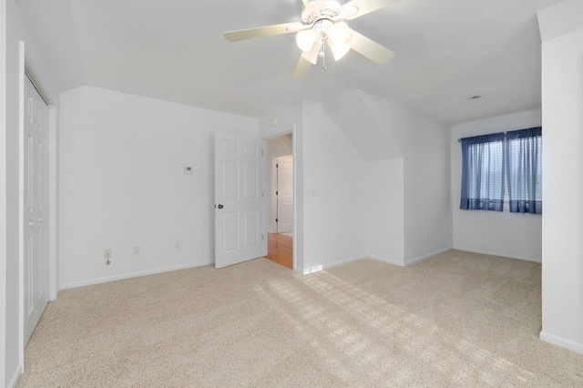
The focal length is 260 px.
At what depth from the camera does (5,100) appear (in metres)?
1.39

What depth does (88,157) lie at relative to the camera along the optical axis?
9.83ft

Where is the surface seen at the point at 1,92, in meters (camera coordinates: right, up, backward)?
(-1.55, 0.54, -1.37)

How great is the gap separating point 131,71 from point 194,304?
2.44m

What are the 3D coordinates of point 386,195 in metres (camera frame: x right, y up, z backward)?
(1.49, -0.02, -4.01)

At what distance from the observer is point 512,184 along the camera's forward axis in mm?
4062

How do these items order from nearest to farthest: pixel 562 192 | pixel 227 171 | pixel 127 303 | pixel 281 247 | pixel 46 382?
pixel 46 382 → pixel 562 192 → pixel 127 303 → pixel 227 171 → pixel 281 247

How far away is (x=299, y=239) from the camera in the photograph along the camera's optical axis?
351 centimetres

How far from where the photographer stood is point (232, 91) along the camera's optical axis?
314 centimetres

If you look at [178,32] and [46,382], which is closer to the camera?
[46,382]

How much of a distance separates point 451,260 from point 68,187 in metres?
5.33

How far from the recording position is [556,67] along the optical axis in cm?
180

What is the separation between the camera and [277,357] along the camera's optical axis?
1714mm

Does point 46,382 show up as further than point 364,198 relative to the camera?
No

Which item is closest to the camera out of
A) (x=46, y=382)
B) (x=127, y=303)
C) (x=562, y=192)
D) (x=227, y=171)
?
(x=46, y=382)

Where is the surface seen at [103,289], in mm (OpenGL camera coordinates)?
(-2103, -1064, -2865)

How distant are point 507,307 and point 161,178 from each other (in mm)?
4137

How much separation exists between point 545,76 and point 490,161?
291 centimetres

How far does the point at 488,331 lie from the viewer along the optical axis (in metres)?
2.01

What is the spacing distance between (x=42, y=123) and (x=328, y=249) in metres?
3.45

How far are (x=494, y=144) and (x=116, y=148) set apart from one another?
5.64m

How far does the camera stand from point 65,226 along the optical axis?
113 inches

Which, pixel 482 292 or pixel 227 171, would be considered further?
pixel 227 171
